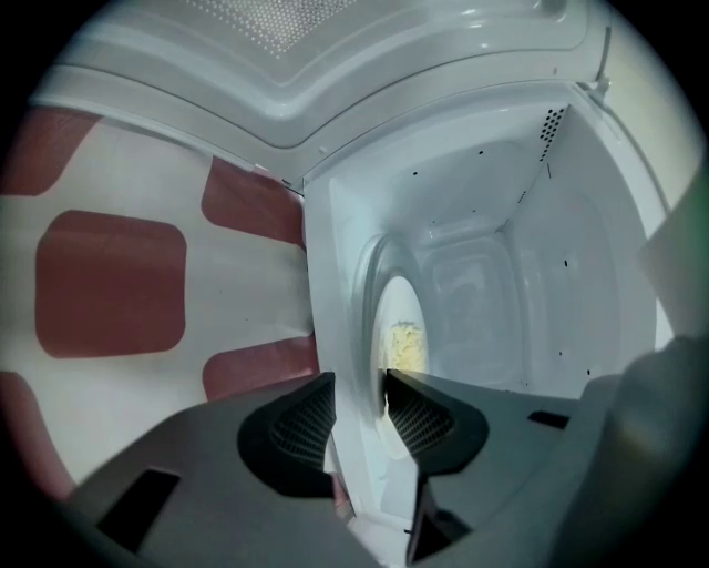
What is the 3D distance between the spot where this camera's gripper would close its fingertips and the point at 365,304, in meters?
0.044

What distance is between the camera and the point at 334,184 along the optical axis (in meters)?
0.112

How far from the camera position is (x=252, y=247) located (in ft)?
0.335

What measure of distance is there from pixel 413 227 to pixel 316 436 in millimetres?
269

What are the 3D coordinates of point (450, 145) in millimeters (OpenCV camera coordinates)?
(62, -95, 82)

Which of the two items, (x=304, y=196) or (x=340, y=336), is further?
(x=304, y=196)

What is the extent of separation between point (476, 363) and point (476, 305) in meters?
0.110

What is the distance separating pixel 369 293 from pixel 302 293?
0.054 meters

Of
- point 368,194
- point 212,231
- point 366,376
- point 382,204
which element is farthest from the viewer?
point 382,204

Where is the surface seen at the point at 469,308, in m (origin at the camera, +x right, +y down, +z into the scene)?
(0.208, 0.038, 0.276)

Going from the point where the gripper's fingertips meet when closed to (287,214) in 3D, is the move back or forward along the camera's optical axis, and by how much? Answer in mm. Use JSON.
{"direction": "forward", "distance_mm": 21}

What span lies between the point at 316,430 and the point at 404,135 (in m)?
0.179

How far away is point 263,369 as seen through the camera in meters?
0.094

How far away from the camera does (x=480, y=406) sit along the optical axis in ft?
0.139

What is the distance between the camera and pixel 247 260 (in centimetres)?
9.8

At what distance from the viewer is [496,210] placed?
18.7 cm

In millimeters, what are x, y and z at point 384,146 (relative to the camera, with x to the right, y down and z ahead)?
(18, -91, 88)

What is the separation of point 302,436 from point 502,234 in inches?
14.30

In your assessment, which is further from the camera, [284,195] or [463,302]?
[463,302]

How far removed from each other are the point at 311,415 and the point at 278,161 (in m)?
0.154

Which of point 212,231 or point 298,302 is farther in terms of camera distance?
point 298,302

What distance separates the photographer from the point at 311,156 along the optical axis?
0.094 metres

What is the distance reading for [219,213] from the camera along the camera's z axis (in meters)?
0.083

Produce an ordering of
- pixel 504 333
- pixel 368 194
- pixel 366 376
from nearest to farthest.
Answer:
pixel 366 376 → pixel 368 194 → pixel 504 333

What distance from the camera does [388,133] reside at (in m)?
0.081

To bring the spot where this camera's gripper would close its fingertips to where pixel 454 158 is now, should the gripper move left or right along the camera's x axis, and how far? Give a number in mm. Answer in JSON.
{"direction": "right", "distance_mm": 74}

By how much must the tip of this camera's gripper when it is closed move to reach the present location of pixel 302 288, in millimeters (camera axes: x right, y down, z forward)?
(-52, -53, 23)
